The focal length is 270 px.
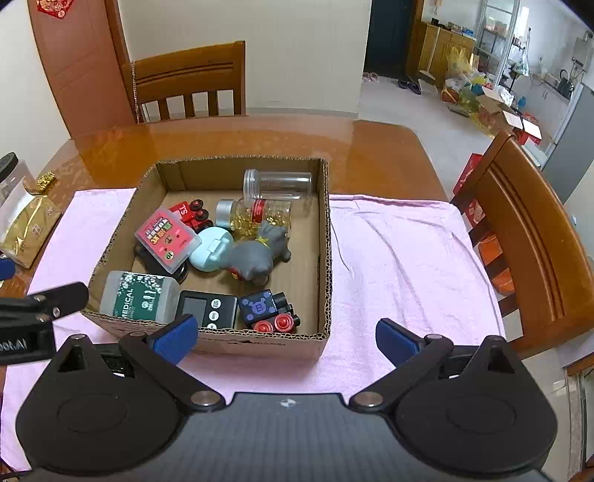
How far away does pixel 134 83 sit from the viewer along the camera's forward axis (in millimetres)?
641

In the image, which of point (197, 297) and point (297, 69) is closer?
point (197, 297)

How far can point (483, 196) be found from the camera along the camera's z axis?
43.8 cm

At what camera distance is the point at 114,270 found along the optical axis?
0.274 metres

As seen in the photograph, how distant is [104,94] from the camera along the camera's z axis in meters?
1.401

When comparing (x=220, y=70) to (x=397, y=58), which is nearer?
(x=220, y=70)

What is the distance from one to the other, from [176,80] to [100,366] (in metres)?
0.873

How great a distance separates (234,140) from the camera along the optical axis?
50.8cm

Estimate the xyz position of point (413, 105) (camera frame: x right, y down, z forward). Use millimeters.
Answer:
(1305, -1549, 2330)

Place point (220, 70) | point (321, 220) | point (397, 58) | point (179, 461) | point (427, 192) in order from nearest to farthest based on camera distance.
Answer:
point (179, 461)
point (321, 220)
point (427, 192)
point (220, 70)
point (397, 58)

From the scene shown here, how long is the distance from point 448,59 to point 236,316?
12.740 feet

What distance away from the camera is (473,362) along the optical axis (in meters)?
0.065

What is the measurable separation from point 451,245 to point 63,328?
1.890ft

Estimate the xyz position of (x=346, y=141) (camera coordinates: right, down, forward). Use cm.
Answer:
(11.8, -22.6, 51.1)

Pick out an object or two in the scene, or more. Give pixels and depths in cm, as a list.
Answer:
- pale blue round case (211, 248): 31.0 cm
- black timer (208, 309): 28.8 cm
- wooden table (259, 136): 51.5 cm
- cardboard box (327, 259): 26.1 cm
- grey toy animal (256, 254): 28.5 cm
- pink cloth (401, 252): 35.5 cm

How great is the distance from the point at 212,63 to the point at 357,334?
80.2 cm

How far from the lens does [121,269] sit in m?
0.298

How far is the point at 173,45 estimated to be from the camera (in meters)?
1.462
